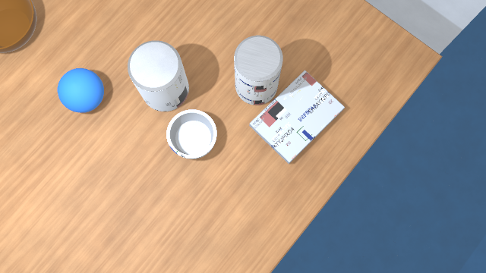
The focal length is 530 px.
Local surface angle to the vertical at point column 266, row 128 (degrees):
90
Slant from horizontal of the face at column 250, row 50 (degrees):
0
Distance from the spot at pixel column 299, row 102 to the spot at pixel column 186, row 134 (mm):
179
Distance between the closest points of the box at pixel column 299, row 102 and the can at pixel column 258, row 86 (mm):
5
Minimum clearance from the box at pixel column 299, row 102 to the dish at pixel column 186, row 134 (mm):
52
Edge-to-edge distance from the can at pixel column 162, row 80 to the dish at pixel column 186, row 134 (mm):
16
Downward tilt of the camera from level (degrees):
77
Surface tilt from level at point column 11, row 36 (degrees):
0
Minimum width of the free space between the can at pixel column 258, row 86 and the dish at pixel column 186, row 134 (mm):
58
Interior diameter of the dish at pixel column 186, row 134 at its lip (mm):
64
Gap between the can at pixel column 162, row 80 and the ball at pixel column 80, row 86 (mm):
52
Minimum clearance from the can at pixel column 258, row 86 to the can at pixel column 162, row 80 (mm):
72
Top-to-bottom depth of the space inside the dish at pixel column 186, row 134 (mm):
28
